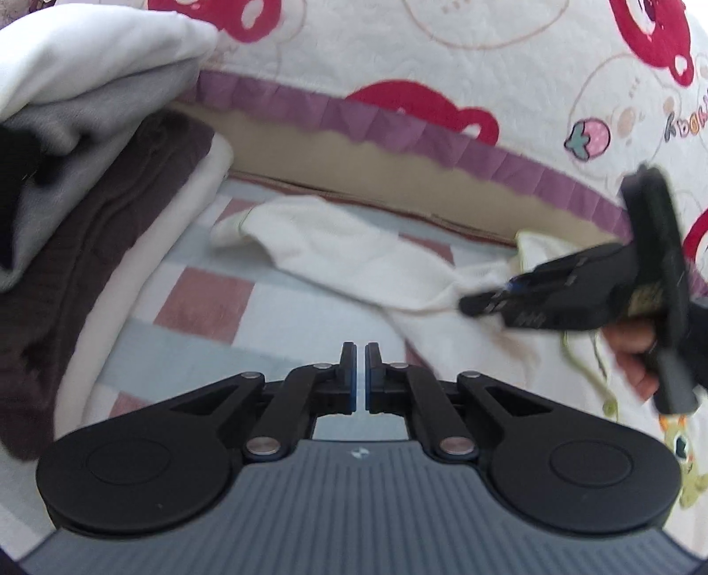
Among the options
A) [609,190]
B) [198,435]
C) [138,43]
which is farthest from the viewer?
[609,190]

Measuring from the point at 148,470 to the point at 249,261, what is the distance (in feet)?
0.89

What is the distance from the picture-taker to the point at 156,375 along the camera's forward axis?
198 millimetres

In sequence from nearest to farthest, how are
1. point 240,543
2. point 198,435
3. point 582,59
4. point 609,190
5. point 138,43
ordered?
point 240,543 < point 198,435 < point 138,43 < point 582,59 < point 609,190

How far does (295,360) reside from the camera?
241 millimetres

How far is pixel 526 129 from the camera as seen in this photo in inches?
13.75

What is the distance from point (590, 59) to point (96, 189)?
1.726ft

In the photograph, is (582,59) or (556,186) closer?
(582,59)

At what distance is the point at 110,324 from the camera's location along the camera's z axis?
187 millimetres

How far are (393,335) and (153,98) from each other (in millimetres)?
279

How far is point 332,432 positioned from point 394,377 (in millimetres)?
127

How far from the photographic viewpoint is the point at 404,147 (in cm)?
38.1

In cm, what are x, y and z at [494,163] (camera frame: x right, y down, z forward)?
(17.4, -14.8, 38.4)

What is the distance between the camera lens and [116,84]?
132 millimetres

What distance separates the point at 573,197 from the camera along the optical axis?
1.304ft

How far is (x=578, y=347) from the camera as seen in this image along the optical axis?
292mm

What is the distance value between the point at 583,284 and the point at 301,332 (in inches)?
8.30

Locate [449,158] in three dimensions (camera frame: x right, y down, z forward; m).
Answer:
(0.113, -0.151, 0.385)

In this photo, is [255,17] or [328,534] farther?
[255,17]

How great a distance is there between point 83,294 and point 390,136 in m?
0.35

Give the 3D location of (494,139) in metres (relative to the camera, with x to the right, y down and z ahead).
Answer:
(0.168, -0.173, 0.363)

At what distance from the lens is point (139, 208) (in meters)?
0.19
